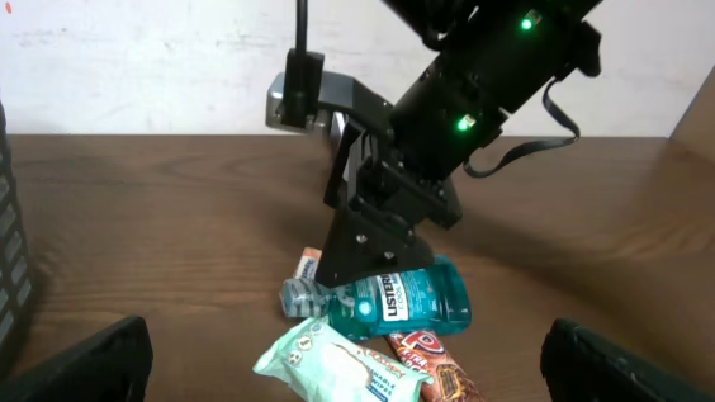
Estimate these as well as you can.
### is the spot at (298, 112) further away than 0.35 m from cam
Nope

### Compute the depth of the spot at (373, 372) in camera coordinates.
Roughly 32.4 cm from the viewpoint.

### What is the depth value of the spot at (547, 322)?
Maybe 43.3 cm.

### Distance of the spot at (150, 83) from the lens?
It's 57.2 cm away.

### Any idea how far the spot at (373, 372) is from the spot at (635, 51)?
Approximately 81.5 cm.

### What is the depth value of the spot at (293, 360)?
The camera is 32.8 cm from the spot at (293, 360).

